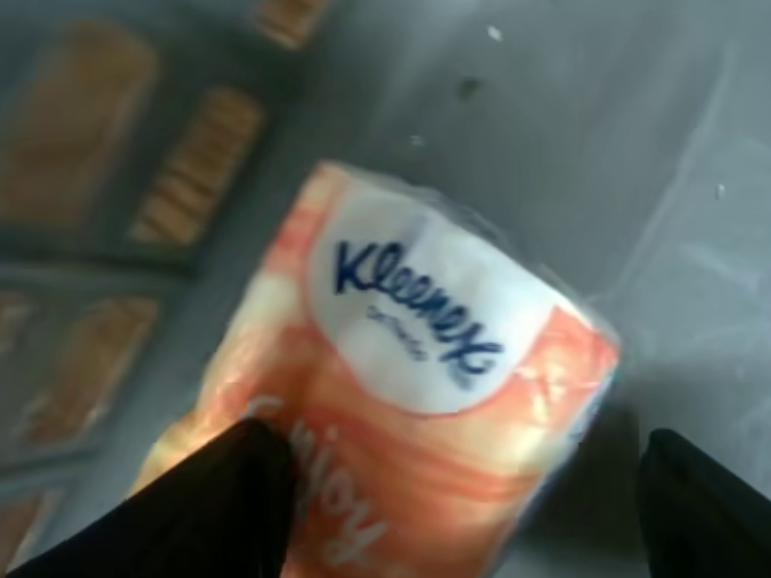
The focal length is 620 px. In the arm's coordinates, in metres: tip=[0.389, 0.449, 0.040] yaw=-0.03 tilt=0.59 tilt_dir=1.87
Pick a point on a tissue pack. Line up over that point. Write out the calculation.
Tissue pack: at (419, 334)
Spot straight below the gripper: (454, 456)
Offset right in the picture: about -0.001 m
Offset up in the picture: about 0.020 m
Picture right, in the arm's axes = (cos(yaw), sin(yaw)) = (cos(-0.03), sin(-0.03)) = (1.000, -0.030)
Picture up, in the arm's axes = (-sin(yaw), cos(yaw)) = (0.030, 1.000)
Move = offset right * picture right + offset up * picture up = -0.001 * (1.000, -0.030) + 0.020 * (0.030, 1.000) = (0.000, 0.020) m
Target = tip + move = (0.389, 0.449) + (0.000, 0.020) = (0.389, 0.469) m
Length of the move = sqrt(0.000^2 + 0.020^2) = 0.02000 m
Lined up before moving (within 0.02 m)? 0.02000 >= 0.02, so no
